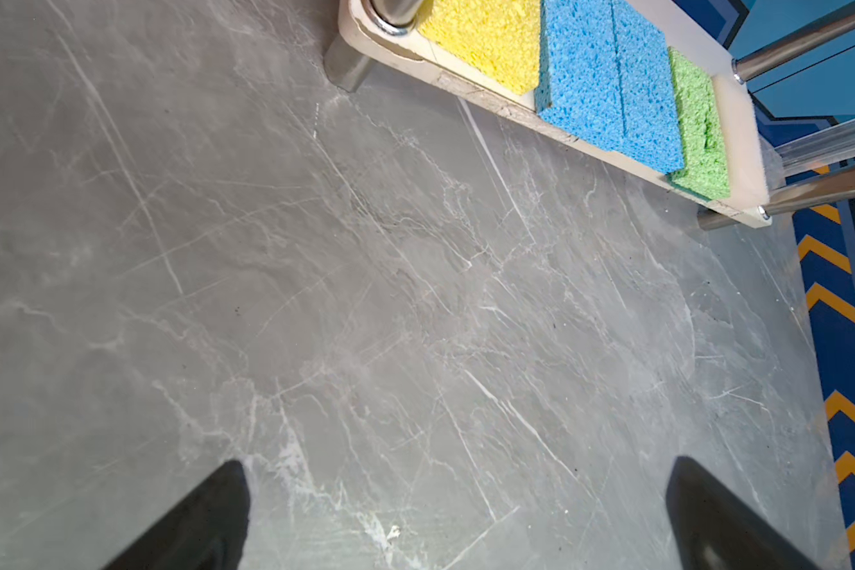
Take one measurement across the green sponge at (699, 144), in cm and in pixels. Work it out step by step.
True size ≈ 11.6 cm
Edges: (699, 68), (700, 195)
Size in pixels = sqrt((700 - 699)^2 + (195 - 68)^2) = 127 px
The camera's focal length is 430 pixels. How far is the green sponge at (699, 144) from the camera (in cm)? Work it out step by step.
Depth = focal length * true size / size in pixels = 430 * 11.6 / 127 = 39.3 cm
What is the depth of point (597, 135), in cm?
29.1
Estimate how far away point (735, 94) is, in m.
0.422
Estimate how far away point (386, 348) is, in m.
0.250
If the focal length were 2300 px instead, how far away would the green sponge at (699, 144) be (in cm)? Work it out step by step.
Depth = focal length * true size / size in pixels = 2300 * 11.6 / 127 = 210.1 cm
